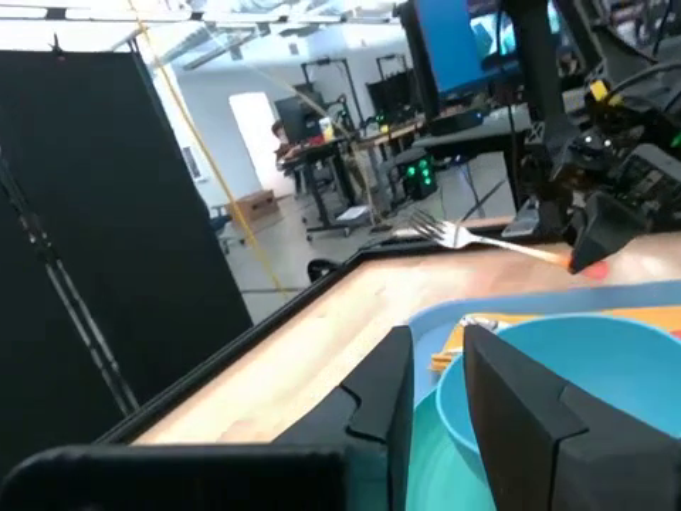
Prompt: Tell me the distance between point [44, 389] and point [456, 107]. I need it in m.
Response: about 1.95 m

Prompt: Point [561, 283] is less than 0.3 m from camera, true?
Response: no

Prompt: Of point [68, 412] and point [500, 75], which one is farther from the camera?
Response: point [68, 412]

